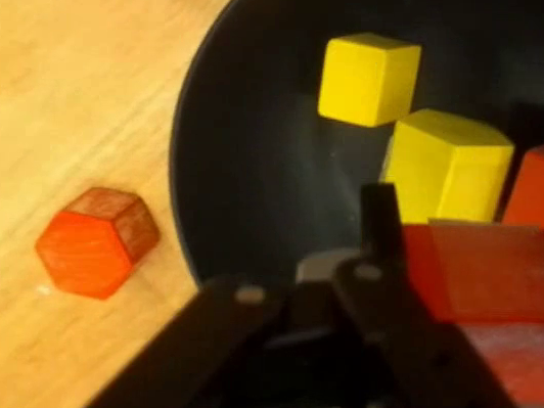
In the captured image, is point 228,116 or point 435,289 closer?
point 435,289

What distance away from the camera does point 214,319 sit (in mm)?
113

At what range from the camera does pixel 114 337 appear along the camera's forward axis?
0.34 m

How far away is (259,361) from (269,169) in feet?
0.54

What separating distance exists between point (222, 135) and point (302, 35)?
0.141 ft

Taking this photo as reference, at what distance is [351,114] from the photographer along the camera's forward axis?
0.26m

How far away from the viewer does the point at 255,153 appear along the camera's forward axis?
0.875 feet

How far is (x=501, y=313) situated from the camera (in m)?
0.13

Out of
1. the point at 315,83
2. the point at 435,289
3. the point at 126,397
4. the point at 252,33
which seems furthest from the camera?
the point at 315,83

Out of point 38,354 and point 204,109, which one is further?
point 38,354

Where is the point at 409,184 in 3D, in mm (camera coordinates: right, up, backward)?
(46, 6, -248)

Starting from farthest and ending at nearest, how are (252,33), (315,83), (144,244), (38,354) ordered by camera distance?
(38,354), (144,244), (315,83), (252,33)

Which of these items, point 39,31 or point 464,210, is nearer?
point 464,210

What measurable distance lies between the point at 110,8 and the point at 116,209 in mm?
76

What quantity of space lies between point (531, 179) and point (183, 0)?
142mm

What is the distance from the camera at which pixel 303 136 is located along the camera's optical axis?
10.92 inches

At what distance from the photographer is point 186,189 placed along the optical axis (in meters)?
0.24

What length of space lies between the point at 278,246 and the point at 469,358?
0.18 metres

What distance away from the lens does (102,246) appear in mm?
288

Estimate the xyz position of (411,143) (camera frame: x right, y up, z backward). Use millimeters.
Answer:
(46, 20, -245)

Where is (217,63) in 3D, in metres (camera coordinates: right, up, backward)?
(-0.016, 0.043, -0.234)

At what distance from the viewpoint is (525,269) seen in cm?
14.7

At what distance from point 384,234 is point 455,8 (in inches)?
5.46
